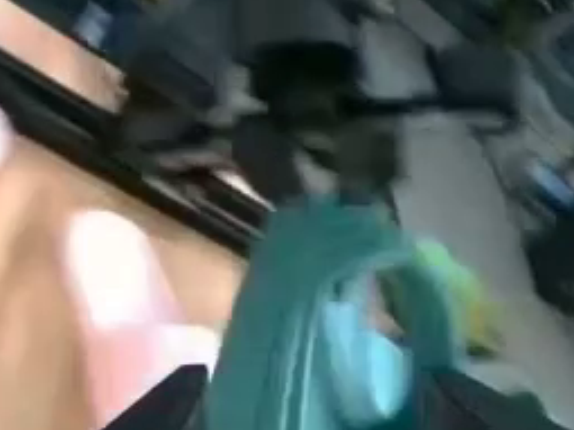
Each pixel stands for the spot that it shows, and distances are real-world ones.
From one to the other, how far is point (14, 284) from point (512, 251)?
3425 mm

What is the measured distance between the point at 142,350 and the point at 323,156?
224mm

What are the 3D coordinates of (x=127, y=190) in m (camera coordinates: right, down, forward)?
(-0.148, -0.022, 0.679)

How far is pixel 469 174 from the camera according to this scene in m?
4.015

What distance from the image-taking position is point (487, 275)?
10.921 feet

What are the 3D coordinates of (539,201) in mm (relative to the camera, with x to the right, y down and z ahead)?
(1373, -69, 4061)

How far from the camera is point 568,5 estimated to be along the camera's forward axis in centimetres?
446.2

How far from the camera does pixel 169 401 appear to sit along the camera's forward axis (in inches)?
3.44

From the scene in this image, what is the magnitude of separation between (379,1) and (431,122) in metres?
0.061

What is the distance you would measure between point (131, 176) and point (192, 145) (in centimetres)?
32.8

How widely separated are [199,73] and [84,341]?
0.234m

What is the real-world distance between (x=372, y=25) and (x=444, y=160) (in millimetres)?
3649

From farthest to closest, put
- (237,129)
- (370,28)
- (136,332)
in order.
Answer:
(136,332) > (237,129) > (370,28)

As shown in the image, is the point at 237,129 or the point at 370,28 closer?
the point at 370,28

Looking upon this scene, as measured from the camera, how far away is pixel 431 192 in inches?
138.01

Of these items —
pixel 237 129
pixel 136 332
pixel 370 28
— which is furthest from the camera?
pixel 136 332

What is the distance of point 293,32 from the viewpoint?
0.295 meters

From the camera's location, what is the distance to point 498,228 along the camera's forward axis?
3.777 meters

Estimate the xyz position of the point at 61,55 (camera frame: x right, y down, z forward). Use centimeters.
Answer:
(-23.0, -16.2, 75.5)

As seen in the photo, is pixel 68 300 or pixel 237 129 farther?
pixel 68 300

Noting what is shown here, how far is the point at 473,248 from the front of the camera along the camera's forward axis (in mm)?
3425

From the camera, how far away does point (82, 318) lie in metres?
0.546
